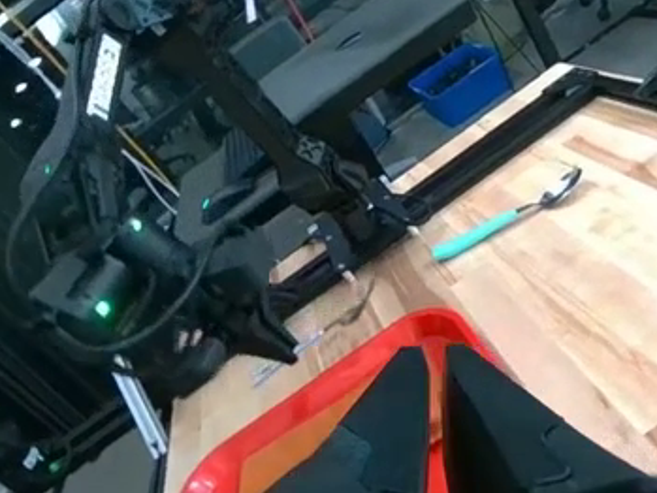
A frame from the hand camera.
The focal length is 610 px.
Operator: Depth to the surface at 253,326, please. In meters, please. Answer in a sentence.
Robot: The camera sees the surface at 253,326 at a depth of 0.557 m.
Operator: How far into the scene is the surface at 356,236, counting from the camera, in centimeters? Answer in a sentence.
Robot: The distance from the camera to the surface at 356,236 is 84.7 cm.
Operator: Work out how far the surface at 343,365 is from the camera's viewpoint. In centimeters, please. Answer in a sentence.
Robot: From the viewpoint of this photo, the surface at 343,365 is 64.4 cm away.
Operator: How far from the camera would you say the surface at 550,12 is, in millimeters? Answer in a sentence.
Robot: The distance from the camera to the surface at 550,12 is 3521 mm.
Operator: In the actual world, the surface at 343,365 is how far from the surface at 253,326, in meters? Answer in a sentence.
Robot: The surface at 253,326 lies at a distance from the surface at 343,365 of about 0.133 m.
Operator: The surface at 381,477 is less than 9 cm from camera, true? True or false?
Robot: true
